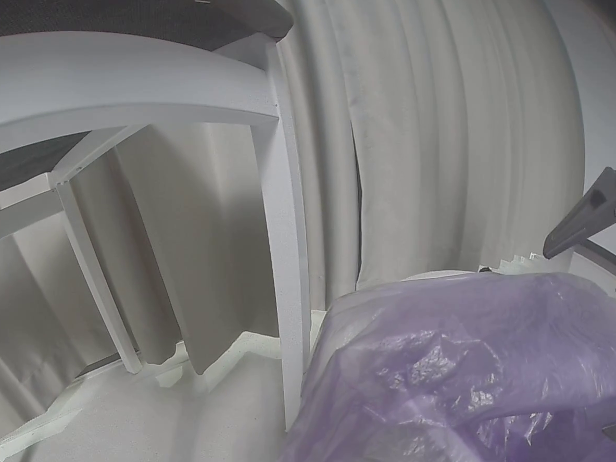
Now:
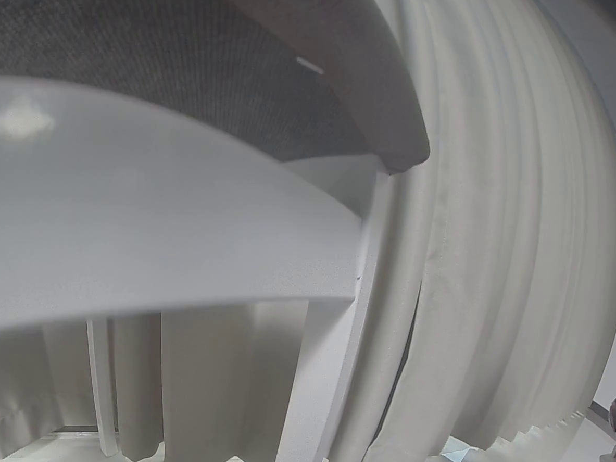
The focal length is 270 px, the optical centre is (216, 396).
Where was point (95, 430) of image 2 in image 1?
[115, 357]
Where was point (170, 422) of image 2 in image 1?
[179, 305]
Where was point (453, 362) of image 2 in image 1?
[405, 187]
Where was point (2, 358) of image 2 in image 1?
[12, 320]
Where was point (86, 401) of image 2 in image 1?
[99, 333]
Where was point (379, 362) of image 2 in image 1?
[339, 201]
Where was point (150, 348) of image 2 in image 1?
[139, 255]
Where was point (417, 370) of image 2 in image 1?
[376, 201]
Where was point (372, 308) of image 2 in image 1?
[317, 159]
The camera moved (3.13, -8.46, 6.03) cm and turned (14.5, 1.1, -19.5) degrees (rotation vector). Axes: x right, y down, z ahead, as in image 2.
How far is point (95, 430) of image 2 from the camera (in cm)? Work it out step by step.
Same point in image 1: (115, 357)
Lens distortion: too large to triangulate
Depth ~ 54.0 cm
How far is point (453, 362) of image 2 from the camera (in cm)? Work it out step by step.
Same point in image 1: (405, 187)
Lens distortion: too large to triangulate
Depth ~ 32.8 cm
